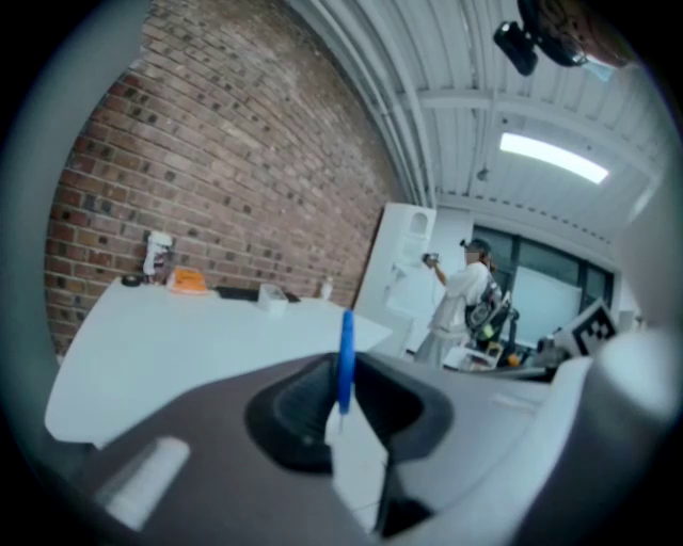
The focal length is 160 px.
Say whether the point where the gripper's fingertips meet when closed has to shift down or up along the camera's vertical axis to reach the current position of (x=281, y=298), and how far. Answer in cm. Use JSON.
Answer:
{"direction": "down", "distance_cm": 5.8}

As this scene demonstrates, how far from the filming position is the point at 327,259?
1.226m

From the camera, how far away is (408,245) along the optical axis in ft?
5.390

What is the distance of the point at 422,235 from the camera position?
5.102ft

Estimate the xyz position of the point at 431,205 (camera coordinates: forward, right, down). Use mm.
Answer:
(2317, 1457, -1117)

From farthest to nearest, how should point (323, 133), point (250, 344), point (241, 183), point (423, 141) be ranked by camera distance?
point (423, 141) > point (323, 133) > point (241, 183) > point (250, 344)

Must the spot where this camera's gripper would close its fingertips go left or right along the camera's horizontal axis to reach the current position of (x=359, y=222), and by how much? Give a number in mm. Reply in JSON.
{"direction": "right", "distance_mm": 148}

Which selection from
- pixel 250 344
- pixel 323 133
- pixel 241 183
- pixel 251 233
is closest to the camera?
pixel 250 344

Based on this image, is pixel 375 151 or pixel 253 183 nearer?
pixel 253 183

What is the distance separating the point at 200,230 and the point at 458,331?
1854 millimetres

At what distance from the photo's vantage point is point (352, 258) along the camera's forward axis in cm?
152.8

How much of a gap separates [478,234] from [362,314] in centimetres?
262.0

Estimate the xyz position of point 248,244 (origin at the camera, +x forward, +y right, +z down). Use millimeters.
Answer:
(711, -457, -140)

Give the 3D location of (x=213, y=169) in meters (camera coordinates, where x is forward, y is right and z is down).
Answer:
(0.482, -0.521, -0.426)

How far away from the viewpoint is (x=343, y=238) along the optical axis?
1320mm

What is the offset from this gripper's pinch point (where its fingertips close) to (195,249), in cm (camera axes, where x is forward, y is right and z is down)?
(41.3, -60.9, -15.4)

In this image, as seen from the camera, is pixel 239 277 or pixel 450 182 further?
pixel 450 182

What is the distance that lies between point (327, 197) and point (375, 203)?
737mm

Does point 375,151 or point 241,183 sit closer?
point 241,183

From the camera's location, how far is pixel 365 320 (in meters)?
1.000

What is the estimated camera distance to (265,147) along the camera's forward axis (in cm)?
61.6

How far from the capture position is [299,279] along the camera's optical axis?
1047 mm

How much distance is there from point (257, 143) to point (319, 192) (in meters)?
0.476

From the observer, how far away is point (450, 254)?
2.291 m

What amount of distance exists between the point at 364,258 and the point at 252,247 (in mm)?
1194

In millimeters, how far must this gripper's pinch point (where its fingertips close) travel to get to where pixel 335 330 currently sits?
623

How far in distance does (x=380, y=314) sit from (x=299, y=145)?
1.534 m
